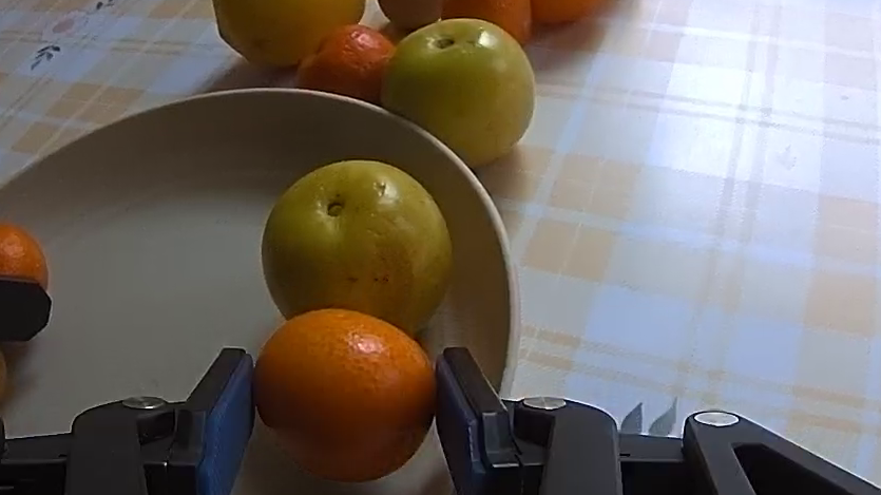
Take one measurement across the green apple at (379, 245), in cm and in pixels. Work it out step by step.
Actual span ≈ 4.5 cm
Edges: (264, 228), (452, 256)
Span in pixels = √((452 − 264)² + (256 − 228)²) = 190 px
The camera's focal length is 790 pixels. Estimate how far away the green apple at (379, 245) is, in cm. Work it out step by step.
Depth = focal length × actual span ÷ span in pixels = 790 × 4.5 ÷ 190 = 18.7 cm
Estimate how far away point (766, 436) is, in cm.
8.2
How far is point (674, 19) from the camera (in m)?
0.283
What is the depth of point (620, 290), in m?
0.202
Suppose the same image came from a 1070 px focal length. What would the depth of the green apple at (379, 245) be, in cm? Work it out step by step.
Depth = focal length × actual span ÷ span in pixels = 1070 × 4.5 ÷ 190 = 25.3 cm
